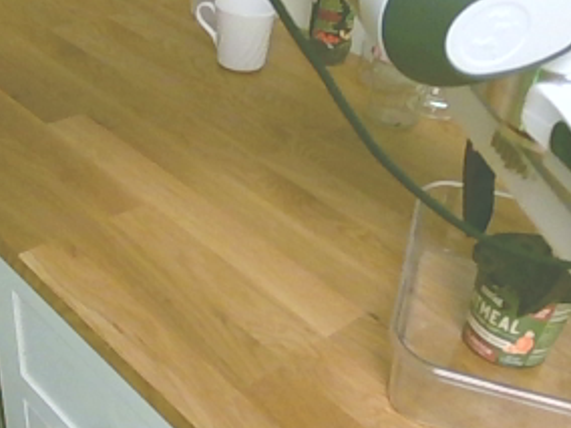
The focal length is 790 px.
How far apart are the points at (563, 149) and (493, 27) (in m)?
0.11
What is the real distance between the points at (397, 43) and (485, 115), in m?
0.19
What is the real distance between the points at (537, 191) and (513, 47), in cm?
15.4
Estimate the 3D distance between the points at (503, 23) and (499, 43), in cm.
1.1
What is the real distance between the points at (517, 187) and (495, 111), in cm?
5.3
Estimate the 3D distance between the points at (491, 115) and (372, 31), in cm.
17.9
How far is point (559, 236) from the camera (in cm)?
48.7
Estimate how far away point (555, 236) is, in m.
0.49
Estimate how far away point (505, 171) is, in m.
0.53
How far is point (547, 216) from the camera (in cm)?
49.5
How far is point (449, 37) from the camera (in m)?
0.36
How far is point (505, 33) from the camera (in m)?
0.36
